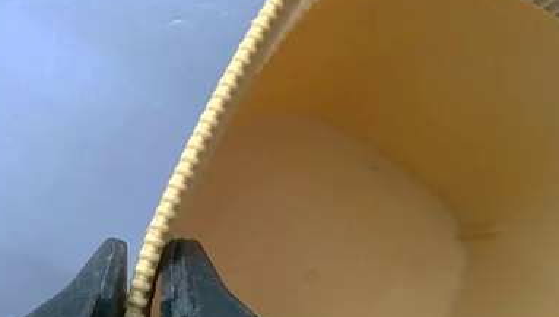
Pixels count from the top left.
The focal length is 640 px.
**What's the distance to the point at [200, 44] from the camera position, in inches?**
around 24.6 in

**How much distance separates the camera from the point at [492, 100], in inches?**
around 10.2 in

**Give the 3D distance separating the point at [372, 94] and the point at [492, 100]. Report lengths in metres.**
around 0.046 m

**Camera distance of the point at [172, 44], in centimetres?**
around 61.3 cm

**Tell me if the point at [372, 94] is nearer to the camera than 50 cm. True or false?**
true

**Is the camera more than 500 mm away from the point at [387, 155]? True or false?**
false

